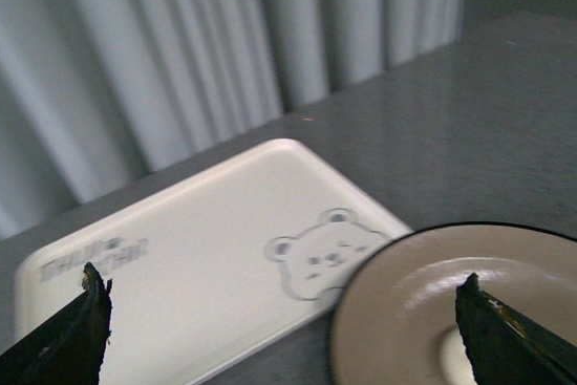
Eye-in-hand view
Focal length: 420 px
To be in line with the plate seen at (393, 322), the fingertips should slide 10.3 centimetres right.
Along the tool axis, the plate seen at (393, 322) sits beyond the tool tip by 14.6 centimetres.
In the gripper frame, the vertical correction needed to align with the plate seen at (393, 322) is 15.4 centimetres down.
